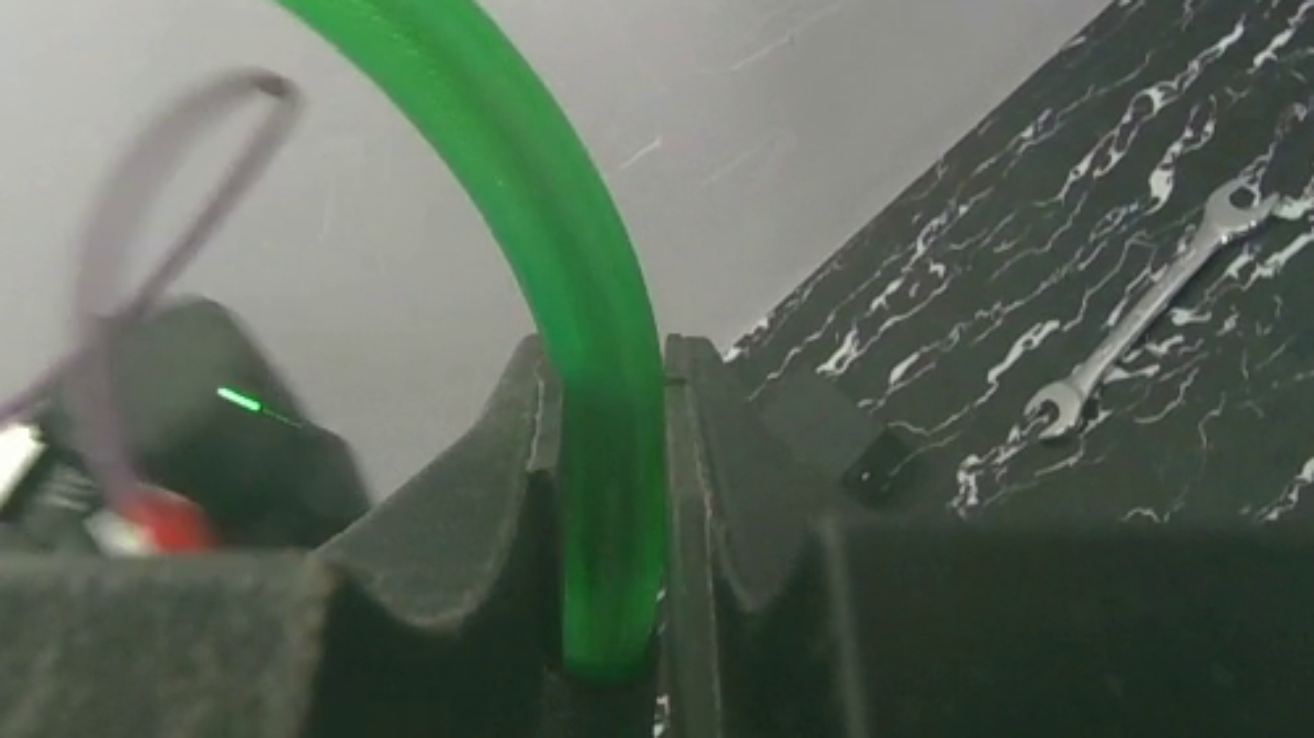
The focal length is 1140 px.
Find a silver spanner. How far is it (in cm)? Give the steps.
Location: (1239, 208)
Endpoints: (1054, 409), (1254, 190)
Size in pixels = √((1254 - 1054)² + (409 - 190)²) = 297 px
Physical size ≈ 16.1 cm
Distance from the camera = focal length · physical size / size in pixels = 1140 · 16.1 / 297 = 61.8 cm
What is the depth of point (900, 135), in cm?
88.6
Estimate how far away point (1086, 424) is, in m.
0.592
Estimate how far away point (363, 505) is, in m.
0.389
